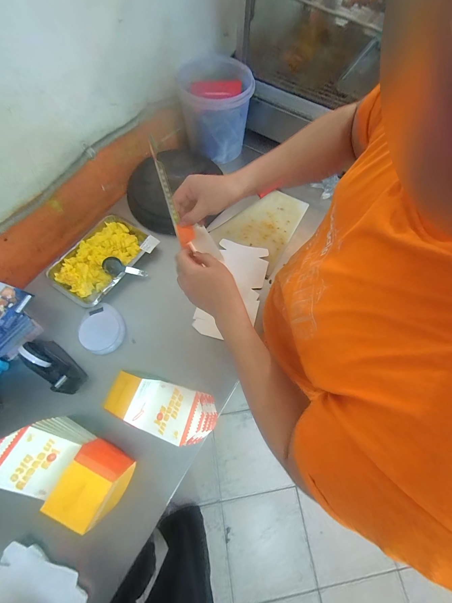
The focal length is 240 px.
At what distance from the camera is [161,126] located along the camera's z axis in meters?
0.84

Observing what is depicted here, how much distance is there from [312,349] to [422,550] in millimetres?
156

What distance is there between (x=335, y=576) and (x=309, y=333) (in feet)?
5.21

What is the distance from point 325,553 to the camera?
1153 millimetres

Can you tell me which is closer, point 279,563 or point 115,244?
point 115,244

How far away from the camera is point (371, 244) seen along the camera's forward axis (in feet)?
0.69

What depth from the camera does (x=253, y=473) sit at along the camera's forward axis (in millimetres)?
1261

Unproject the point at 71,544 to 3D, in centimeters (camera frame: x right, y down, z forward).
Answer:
(-33.3, 52.1, 50.5)

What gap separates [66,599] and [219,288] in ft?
2.24

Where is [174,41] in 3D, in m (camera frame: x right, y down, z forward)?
(-0.163, -0.822, 0.745)

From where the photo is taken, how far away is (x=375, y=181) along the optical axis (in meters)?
0.24

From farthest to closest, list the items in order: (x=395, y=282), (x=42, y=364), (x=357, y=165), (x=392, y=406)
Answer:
(x=42, y=364) > (x=357, y=165) > (x=395, y=282) > (x=392, y=406)

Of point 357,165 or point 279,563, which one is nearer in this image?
point 357,165

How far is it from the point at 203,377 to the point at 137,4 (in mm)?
1039

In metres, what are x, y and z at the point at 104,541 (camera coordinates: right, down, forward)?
(-0.262, 0.516, 0.506)

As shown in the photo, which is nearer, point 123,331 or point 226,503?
point 123,331

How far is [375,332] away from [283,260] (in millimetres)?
607

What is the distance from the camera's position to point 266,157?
1.397 ft

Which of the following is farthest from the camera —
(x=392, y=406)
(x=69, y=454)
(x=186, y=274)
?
(x=69, y=454)

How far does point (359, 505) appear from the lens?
0.606 ft

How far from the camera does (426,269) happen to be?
0.533 feet

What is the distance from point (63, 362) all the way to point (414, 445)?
2.371 ft

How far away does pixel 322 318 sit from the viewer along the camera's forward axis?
251 mm
